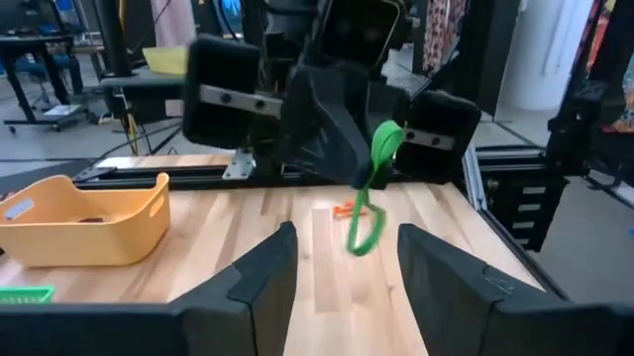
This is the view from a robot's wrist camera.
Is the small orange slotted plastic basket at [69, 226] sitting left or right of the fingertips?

Left.

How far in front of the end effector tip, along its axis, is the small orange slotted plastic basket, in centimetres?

24.0 centimeters.

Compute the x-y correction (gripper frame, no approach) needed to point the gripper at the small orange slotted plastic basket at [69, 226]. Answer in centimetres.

Left: 31.0 centimeters and down: 12.6 centimeters.

